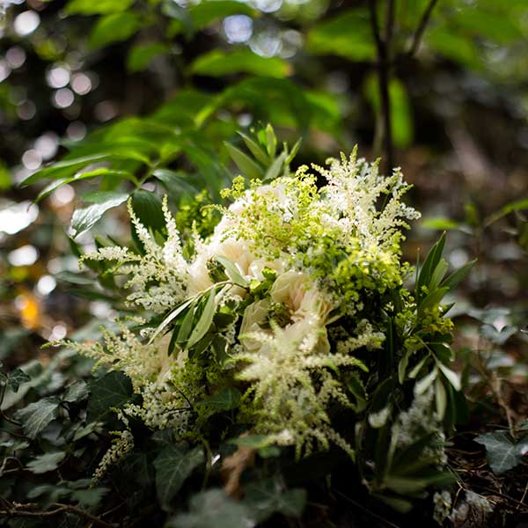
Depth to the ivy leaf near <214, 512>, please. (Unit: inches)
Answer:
Around 21.0 inches.
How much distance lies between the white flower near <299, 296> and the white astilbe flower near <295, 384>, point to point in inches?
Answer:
Around 3.0 inches.
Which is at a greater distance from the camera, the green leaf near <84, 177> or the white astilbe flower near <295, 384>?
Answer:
The green leaf.
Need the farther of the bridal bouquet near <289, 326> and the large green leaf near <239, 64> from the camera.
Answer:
The large green leaf.
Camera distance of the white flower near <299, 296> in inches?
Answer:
Around 26.1 inches.
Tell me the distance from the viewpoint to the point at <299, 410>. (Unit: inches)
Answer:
Around 23.7 inches.
